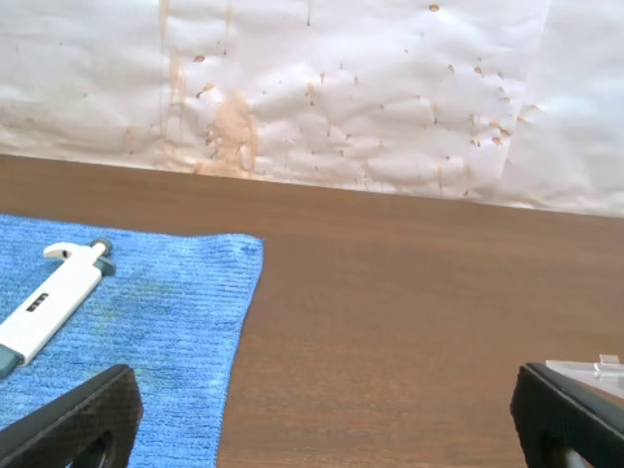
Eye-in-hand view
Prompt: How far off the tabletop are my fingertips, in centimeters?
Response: around 17.1 centimeters

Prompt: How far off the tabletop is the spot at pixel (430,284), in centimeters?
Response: around 0.0 centimeters

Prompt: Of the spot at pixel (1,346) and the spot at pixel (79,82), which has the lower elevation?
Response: the spot at pixel (1,346)

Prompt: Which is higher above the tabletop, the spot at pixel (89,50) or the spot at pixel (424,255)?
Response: the spot at pixel (89,50)

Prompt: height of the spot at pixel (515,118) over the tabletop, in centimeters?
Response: around 12.3 centimeters

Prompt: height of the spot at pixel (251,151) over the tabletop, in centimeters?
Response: around 4.0 centimeters

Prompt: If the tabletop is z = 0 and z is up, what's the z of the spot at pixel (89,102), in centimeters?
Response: around 8.4 centimeters

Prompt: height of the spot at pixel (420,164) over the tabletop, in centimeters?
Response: around 4.6 centimeters

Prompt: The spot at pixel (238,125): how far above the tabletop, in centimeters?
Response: around 7.4 centimeters

